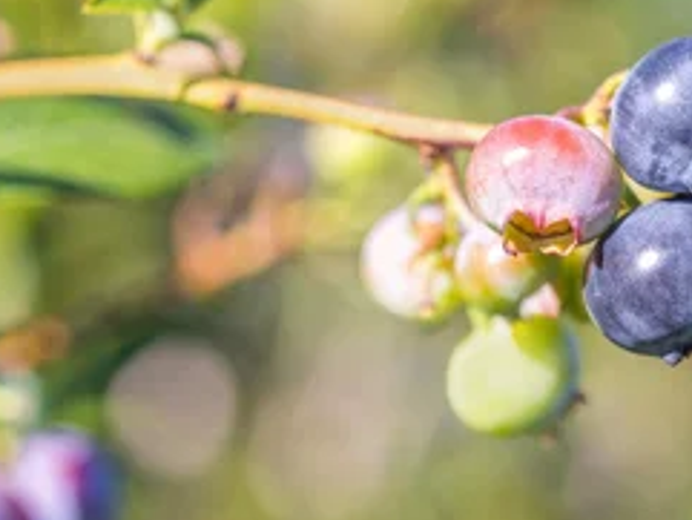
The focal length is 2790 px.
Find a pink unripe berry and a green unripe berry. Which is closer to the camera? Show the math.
Pink unripe berry: pixel (544, 182), depth ≈ 20.8 cm
Green unripe berry: pixel (515, 374), depth ≈ 23.5 cm
Compare the depths: 20.8 < 23.5
Closer: pink unripe berry
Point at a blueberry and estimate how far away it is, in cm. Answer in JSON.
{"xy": [676, 277], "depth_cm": 20.7}
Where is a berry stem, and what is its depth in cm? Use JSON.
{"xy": [127, 87], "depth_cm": 23.3}
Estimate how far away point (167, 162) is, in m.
0.28
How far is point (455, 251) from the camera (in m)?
0.24
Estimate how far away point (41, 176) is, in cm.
27.1
